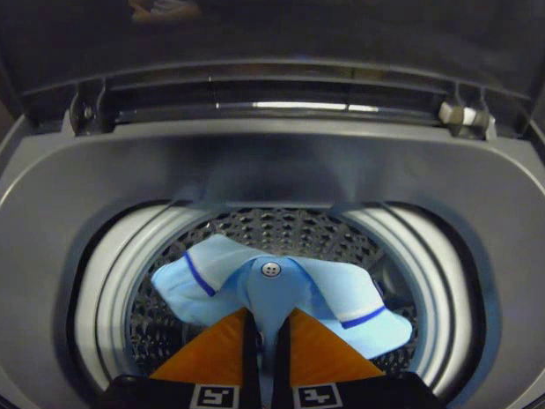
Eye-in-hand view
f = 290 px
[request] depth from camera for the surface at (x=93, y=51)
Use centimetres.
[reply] Around 11.6 centimetres
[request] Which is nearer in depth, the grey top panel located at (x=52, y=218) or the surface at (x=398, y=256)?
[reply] The grey top panel located at (x=52, y=218)
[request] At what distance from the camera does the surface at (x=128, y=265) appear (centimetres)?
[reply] Around 18.5 centimetres
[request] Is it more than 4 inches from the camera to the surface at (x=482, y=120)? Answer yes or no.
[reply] Yes
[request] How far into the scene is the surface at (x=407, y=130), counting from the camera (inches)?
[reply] Around 5.5 inches
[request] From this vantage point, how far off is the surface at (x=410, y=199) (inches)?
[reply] Around 7.2 inches
